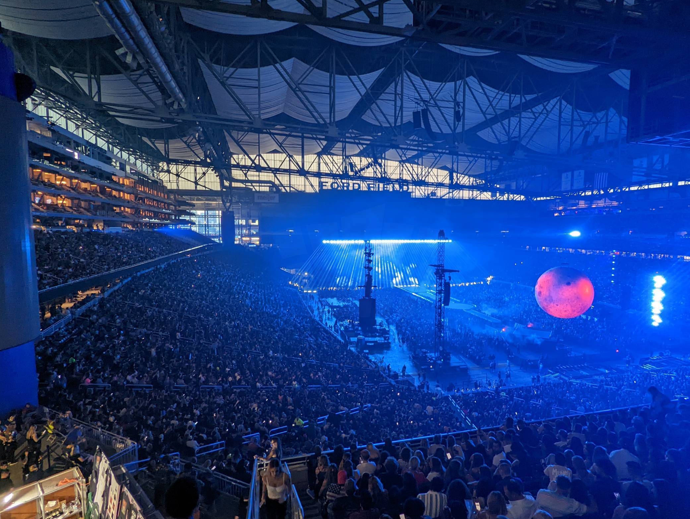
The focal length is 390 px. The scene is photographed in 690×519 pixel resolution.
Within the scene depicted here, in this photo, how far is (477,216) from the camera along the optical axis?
20391 millimetres

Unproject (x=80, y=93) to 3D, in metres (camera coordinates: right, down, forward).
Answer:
(-8.12, -5.11, 12.50)

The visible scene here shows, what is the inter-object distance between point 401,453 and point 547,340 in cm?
1695

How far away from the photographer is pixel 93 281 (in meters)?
11.9

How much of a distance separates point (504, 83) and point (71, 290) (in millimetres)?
13833

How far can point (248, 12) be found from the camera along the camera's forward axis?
480cm

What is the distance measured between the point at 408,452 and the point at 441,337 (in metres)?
14.7

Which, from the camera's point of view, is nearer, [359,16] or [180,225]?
[359,16]

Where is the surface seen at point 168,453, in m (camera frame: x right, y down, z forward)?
(-2.74, 3.03, 6.21)

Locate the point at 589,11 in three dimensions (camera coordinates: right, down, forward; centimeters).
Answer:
(324, -329, 511)

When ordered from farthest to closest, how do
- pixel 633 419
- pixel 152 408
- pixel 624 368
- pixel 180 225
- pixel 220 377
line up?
pixel 180 225 > pixel 624 368 > pixel 220 377 > pixel 152 408 > pixel 633 419

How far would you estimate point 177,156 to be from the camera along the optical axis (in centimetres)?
2839

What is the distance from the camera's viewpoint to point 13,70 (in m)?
4.96

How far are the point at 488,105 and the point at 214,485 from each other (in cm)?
1474

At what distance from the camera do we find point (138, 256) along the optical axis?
1970 centimetres

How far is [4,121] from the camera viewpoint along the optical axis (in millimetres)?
4715

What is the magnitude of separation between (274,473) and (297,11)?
968 centimetres

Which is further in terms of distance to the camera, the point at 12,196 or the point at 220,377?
the point at 220,377

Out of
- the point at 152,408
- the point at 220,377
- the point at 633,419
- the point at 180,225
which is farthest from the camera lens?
the point at 180,225

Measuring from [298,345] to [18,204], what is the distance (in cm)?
1138

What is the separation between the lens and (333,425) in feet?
28.0

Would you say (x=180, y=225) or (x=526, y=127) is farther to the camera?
(x=180, y=225)

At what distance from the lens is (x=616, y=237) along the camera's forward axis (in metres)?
21.8
